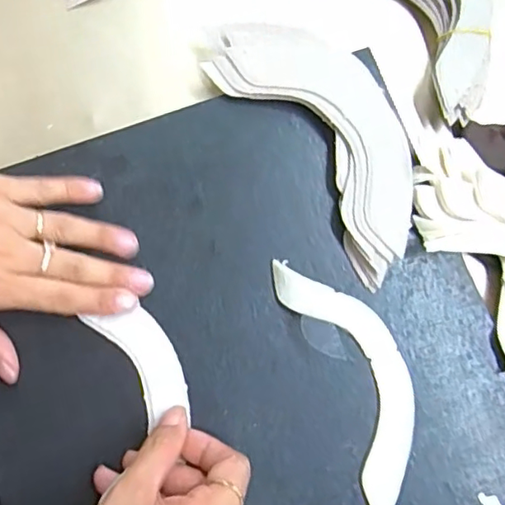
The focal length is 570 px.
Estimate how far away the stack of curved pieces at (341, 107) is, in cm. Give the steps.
Opposite edges: (225, 26), (402, 258)
Real size ≈ 18.3 cm
Apparent size = √((402 − 225)² + (258 − 26)²) = 292 px
Distance = focal length × real size ÷ apparent size = 570 × 18.3 ÷ 292 = 35.7 cm
